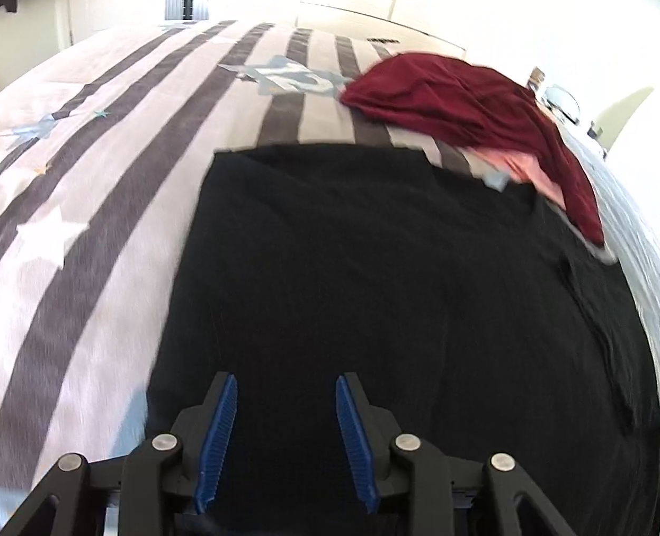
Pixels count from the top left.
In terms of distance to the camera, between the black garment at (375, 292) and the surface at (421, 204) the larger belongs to the surface at (421, 204).
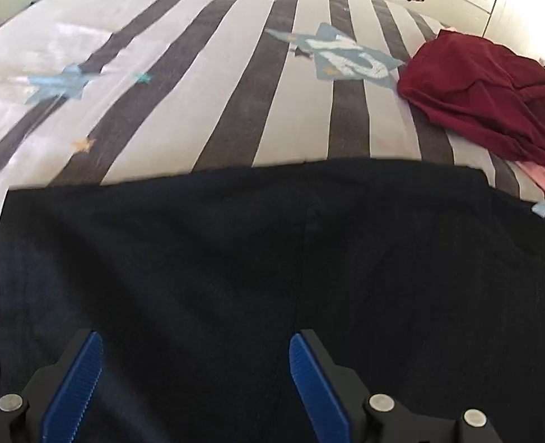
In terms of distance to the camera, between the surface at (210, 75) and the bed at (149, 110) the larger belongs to the surface at (210, 75).
